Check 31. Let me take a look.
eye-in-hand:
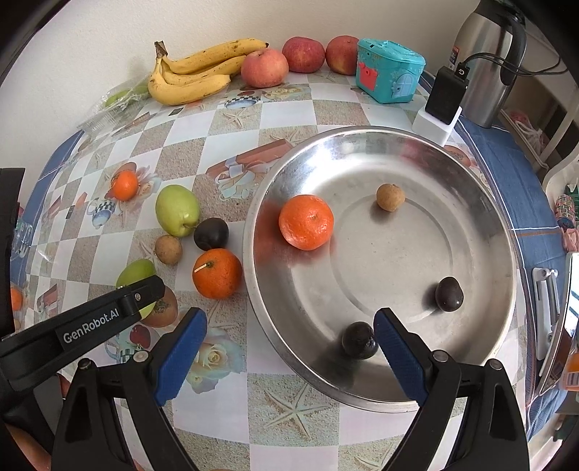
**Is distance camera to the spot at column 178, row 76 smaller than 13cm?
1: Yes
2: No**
2

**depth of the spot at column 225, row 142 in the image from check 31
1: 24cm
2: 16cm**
1

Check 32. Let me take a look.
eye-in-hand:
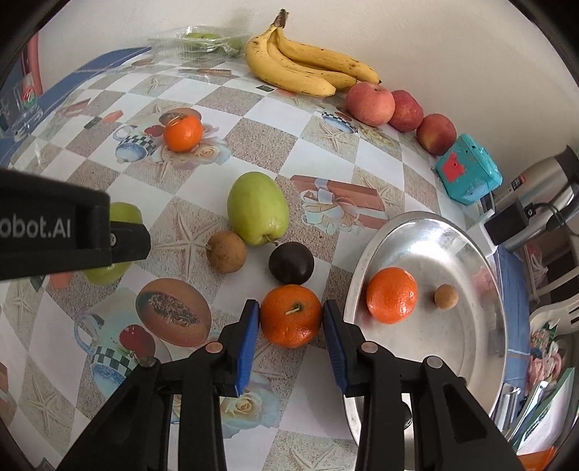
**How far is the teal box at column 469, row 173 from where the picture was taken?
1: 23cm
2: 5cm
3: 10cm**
1

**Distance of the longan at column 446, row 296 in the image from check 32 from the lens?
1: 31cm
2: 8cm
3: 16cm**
3

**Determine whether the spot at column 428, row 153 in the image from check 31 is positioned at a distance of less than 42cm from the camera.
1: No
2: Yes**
2

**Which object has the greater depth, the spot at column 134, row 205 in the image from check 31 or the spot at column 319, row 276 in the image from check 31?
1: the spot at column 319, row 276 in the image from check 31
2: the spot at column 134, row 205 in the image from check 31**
2

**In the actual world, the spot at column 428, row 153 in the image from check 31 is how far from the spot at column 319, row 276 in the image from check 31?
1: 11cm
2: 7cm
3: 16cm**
3

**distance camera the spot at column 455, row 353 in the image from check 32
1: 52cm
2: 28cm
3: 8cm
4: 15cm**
4

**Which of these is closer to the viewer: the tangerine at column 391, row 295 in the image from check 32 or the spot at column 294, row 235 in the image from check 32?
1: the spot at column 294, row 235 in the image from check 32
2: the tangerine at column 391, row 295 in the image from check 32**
2

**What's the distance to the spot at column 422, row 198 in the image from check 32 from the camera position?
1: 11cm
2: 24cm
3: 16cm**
2

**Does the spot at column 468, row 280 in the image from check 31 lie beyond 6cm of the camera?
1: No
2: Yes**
2

